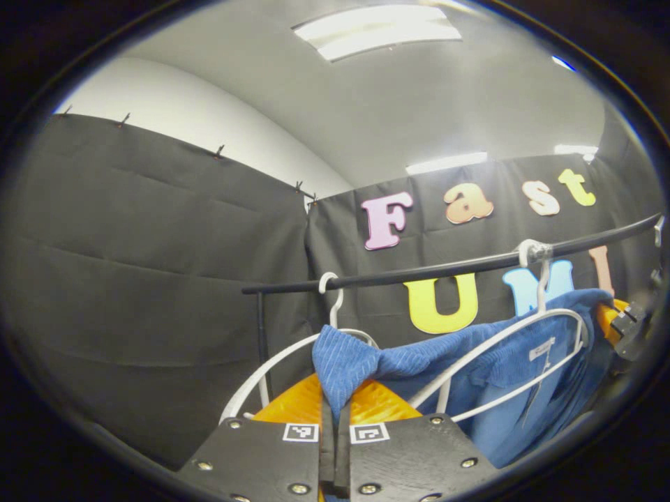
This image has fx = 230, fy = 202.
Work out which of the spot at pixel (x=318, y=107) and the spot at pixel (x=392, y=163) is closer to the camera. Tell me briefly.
The spot at pixel (x=318, y=107) is nearer.

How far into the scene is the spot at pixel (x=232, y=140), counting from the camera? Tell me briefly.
The depth is 1.40m.

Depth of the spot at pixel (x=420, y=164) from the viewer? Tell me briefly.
It's about 2.61m away.

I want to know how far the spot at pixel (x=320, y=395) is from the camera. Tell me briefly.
About 0.10m.

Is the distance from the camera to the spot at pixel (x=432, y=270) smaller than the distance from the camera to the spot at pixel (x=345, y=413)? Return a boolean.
False

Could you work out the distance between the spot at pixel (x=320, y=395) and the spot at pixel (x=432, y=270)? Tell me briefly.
About 0.20m.

